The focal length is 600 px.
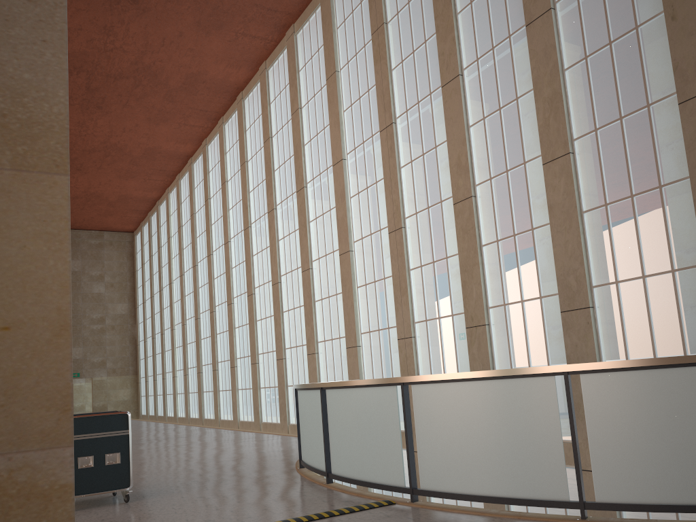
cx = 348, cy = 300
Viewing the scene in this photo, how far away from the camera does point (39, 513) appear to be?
4.24 metres

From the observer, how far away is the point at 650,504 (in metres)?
6.48

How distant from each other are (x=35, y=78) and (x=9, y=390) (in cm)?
239

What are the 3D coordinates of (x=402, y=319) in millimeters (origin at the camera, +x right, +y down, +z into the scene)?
(1717, 615, 19116)

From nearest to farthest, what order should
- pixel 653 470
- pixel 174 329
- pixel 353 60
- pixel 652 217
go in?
pixel 653 470, pixel 652 217, pixel 353 60, pixel 174 329

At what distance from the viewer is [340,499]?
29.8 ft

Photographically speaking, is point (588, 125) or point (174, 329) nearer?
point (588, 125)

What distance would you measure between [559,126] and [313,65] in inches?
550

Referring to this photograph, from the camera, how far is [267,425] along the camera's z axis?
28929 mm

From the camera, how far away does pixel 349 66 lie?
22.3m

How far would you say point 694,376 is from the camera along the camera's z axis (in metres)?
6.44

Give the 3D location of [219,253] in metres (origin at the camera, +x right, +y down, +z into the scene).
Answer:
(-7.56, -2.75, 35.48)

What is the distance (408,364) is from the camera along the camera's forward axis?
61.7 ft

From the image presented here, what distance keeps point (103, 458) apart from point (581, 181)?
441 inches

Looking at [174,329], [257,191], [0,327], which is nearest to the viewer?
[0,327]

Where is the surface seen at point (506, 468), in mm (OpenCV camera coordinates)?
(1947, 2073, 7411)

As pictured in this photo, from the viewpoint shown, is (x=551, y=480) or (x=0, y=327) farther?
(x=551, y=480)

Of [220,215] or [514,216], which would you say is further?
[220,215]

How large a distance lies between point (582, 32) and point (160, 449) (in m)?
16.8

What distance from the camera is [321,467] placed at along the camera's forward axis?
10828mm

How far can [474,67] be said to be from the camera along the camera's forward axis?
16400 millimetres

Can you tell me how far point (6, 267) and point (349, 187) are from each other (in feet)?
60.5

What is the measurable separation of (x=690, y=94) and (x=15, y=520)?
12300 millimetres
